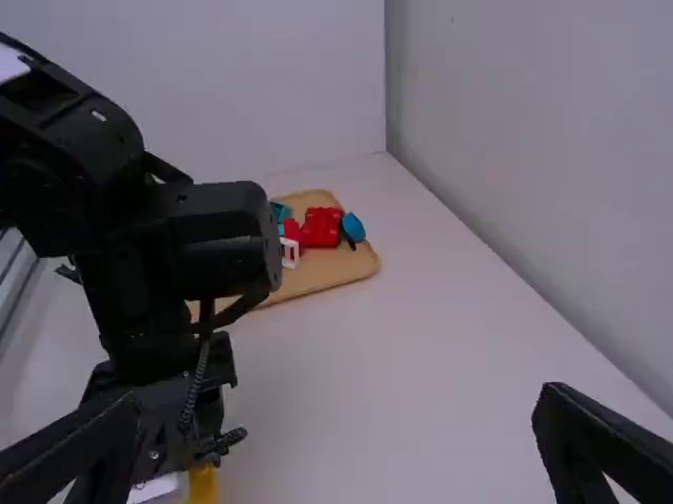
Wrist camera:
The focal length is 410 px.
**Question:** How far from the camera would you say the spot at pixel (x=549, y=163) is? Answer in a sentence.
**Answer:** In this image, the depth of the spot at pixel (x=549, y=163) is roughly 19.7in.

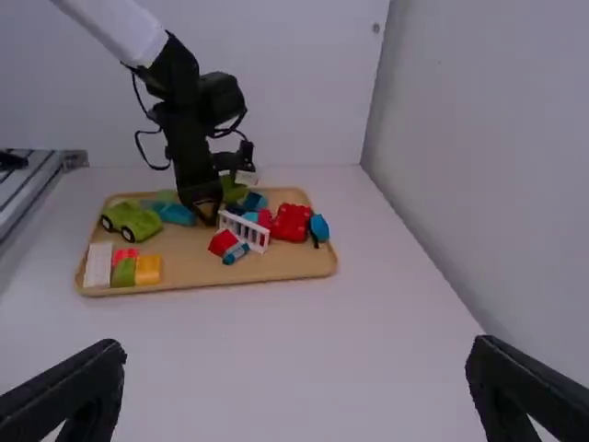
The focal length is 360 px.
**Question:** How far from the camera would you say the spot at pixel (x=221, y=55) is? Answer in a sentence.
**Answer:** In this image, the depth of the spot at pixel (x=221, y=55) is roughly 28.1in.

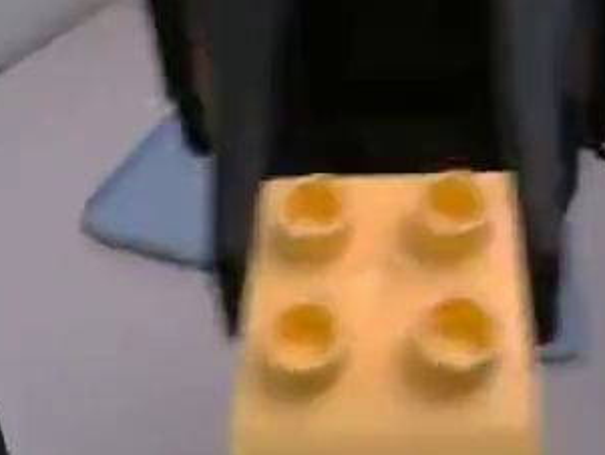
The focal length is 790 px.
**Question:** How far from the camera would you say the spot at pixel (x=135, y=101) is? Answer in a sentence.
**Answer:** In this image, the depth of the spot at pixel (x=135, y=101) is roughly 30.5in.

